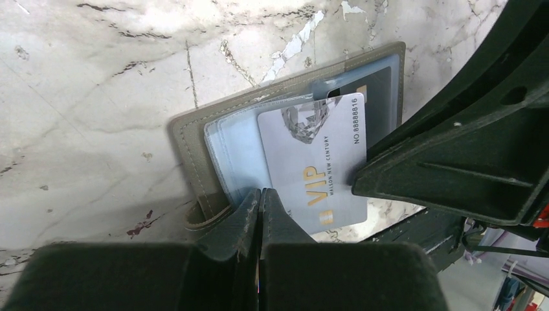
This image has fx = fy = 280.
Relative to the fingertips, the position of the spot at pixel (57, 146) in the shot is higher.
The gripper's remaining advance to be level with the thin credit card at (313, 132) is 1.9 centimetres.
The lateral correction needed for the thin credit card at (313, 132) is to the right.
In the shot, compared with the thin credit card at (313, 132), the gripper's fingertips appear lower.
